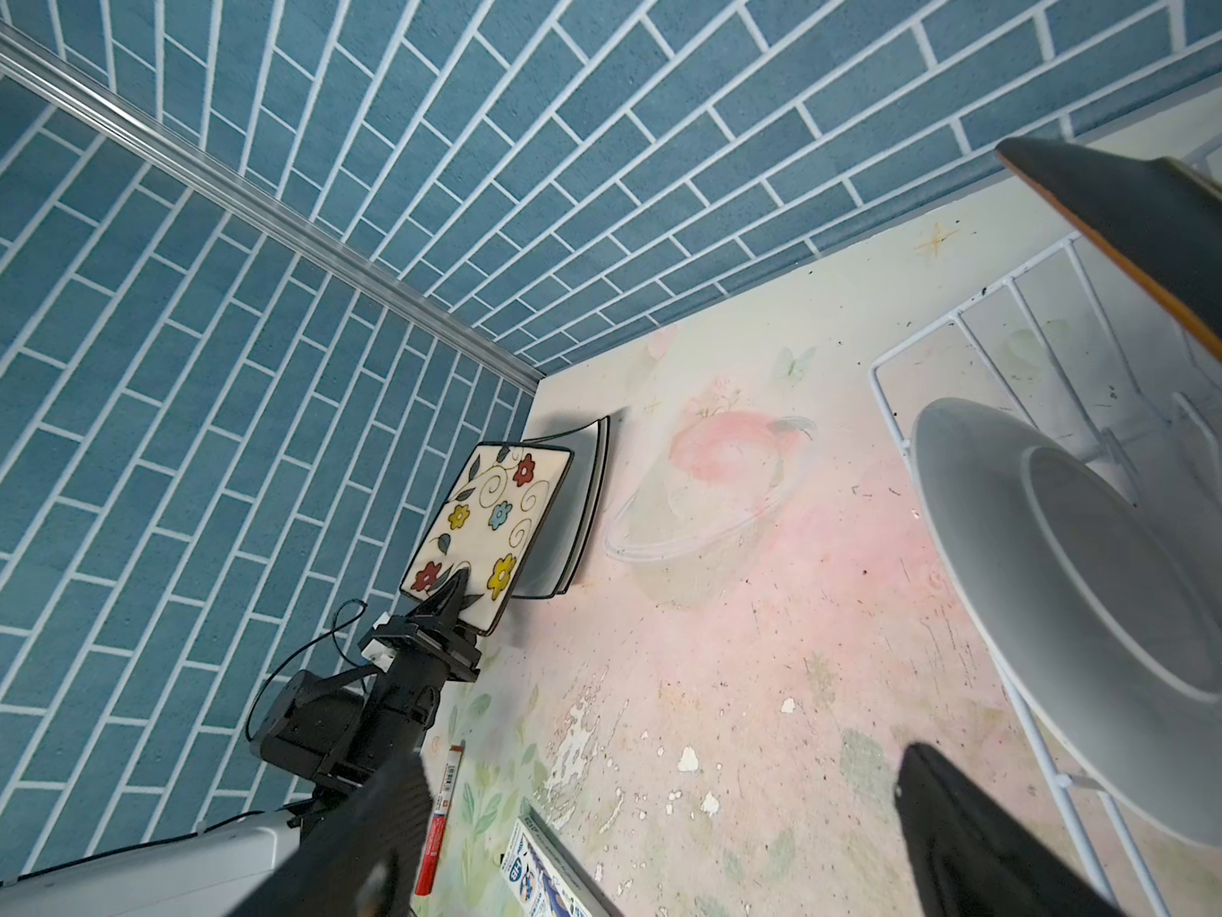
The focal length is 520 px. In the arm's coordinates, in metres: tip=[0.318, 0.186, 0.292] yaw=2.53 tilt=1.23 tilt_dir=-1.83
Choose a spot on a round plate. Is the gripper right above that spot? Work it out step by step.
Round plate: pixel (1082, 603)
Spot straight below the gripper: (1039, 835)
Offset right in the image ≈ 0.065 m
Offset up in the image ≈ 0.058 m
Image right, in the arm's axes = (cos(yaw), sin(yaw)) = (cos(2.53), sin(2.53)) = (-0.819, 0.574)
Image up, in the arm's axes = (-sin(yaw), cos(yaw)) = (-0.574, -0.819)
Move = offset right · image right + offset up · image up = 0.065 · (-0.819, 0.574) + 0.058 · (-0.574, -0.819) = (-0.087, -0.010) m
New position = tip + move = (0.318, 0.186) + (-0.087, -0.010) = (0.231, 0.176) m
Distance to move = √((-0.087)² + (-0.010)²) = 0.088 m
Lined up (within 0.02 m)? 0.088 ≥ 0.02, so no
